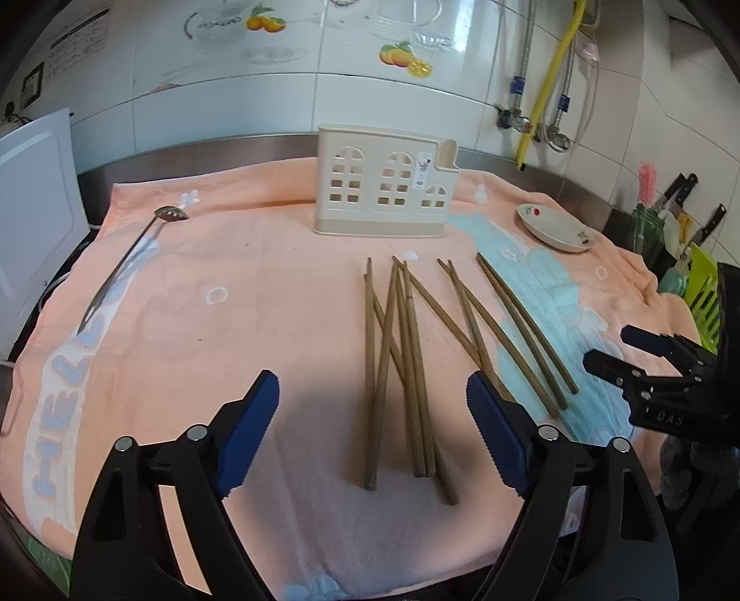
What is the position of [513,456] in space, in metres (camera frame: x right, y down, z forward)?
(0.042, 0.047, 0.069)

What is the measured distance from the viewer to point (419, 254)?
36.4 centimetres

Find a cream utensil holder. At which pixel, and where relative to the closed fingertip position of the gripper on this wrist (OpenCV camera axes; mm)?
[386, 185], offset (18, -177, 207)

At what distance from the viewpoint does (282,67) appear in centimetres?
32.3

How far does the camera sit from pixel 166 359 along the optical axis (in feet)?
0.614

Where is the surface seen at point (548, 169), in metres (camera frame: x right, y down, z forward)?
(0.450, -0.332, 0.574)

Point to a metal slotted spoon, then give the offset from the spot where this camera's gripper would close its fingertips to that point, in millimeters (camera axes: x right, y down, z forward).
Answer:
[171,214], offset (-291, -157, 194)

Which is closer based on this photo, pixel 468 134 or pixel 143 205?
pixel 143 205

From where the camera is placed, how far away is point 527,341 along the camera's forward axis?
0.859 ft

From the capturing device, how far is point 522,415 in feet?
0.262

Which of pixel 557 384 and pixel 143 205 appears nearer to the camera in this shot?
pixel 557 384

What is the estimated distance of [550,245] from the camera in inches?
17.91

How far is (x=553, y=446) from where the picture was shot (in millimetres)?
63

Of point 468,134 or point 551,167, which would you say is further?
point 551,167

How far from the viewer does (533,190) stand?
22.83 inches

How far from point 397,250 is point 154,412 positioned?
321 millimetres

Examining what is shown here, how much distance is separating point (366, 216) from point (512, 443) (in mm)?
331

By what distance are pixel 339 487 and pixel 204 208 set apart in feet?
1.376

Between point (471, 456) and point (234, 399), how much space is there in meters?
0.172

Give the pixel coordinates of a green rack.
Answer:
(703,287)
